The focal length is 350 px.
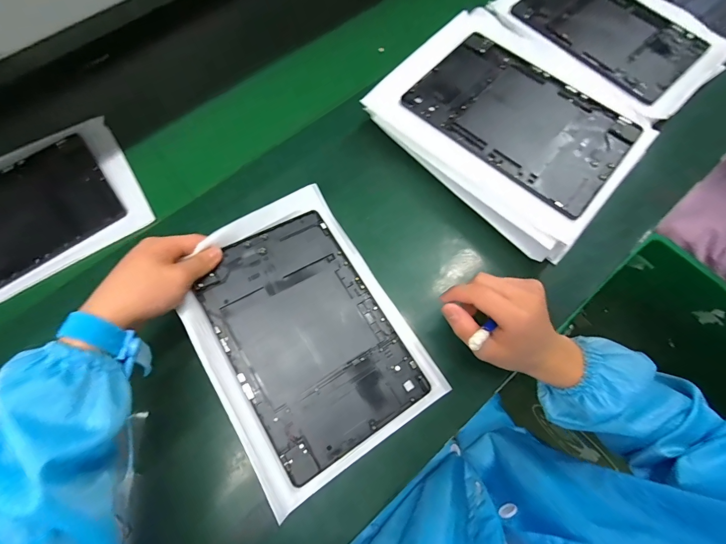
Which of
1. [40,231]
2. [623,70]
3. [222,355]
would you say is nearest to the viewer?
[222,355]

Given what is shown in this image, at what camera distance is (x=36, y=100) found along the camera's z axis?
570 millimetres

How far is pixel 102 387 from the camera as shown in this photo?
0.796 ft

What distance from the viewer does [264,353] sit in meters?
0.339

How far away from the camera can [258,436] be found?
1.004 feet

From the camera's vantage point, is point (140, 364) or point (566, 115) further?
point (566, 115)

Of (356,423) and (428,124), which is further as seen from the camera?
(428,124)

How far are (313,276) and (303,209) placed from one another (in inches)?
3.25

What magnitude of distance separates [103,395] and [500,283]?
12.62 inches

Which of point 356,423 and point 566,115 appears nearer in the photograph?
point 356,423

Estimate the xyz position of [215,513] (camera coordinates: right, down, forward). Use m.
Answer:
(-0.142, 0.232, 0.333)

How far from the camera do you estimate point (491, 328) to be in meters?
0.303

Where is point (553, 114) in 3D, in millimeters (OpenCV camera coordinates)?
(219, -181, 397)

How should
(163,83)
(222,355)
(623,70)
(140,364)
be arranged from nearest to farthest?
1. (140,364)
2. (222,355)
3. (623,70)
4. (163,83)

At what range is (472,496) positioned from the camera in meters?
0.343

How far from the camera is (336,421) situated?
0.328 m

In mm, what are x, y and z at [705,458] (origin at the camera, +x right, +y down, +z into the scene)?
(290, 158, 293)

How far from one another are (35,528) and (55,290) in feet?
0.892

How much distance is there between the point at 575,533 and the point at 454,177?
338 mm

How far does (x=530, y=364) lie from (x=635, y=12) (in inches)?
21.60

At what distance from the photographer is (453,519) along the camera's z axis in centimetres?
32.6

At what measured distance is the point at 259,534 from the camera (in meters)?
0.321

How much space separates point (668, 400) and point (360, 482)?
299 millimetres
